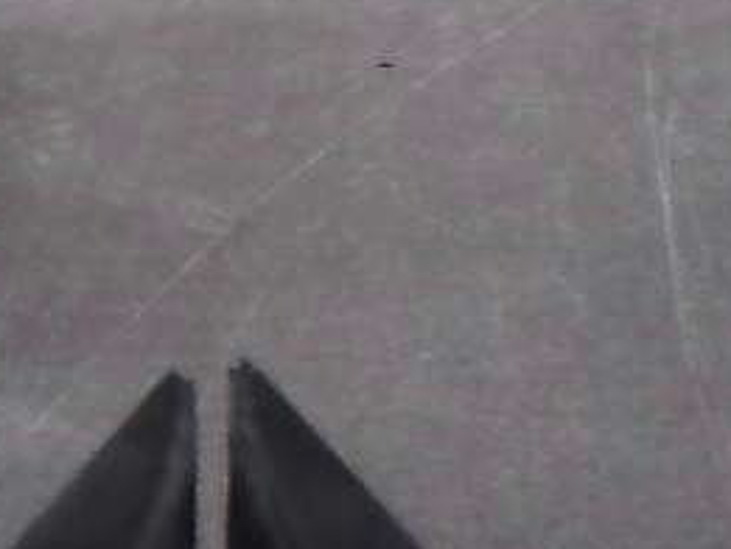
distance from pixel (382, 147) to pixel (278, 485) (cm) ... 31.8
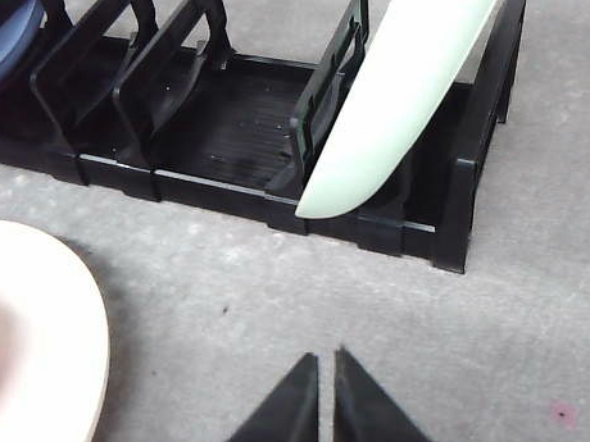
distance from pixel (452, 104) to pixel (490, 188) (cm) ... 5.0
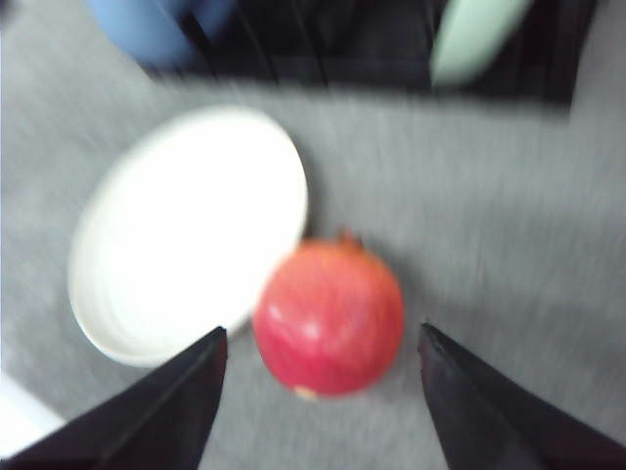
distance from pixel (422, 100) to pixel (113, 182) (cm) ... 26.4
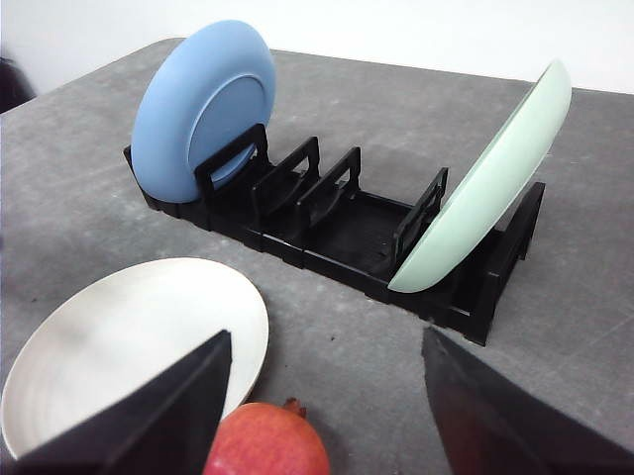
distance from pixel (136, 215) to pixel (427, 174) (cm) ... 34.3
